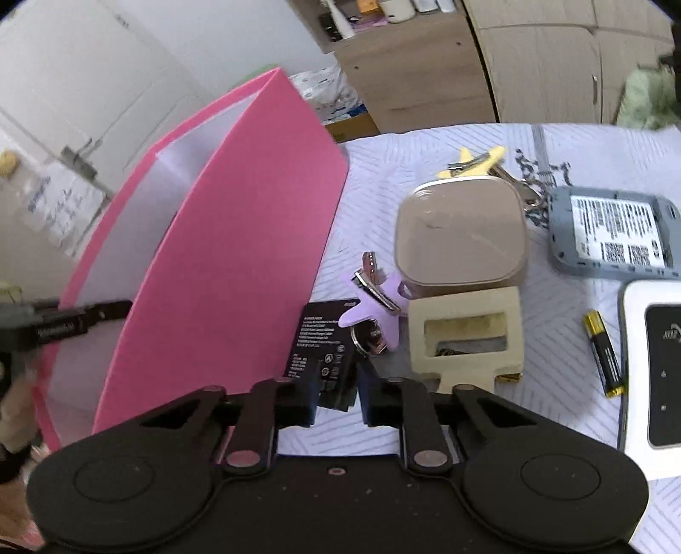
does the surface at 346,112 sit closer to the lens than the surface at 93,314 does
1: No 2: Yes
1
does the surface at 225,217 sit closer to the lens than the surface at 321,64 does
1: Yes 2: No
1
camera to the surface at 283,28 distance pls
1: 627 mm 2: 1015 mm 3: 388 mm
2
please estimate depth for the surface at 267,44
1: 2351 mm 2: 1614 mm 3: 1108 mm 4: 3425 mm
3
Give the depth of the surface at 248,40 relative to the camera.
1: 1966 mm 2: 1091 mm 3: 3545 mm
2
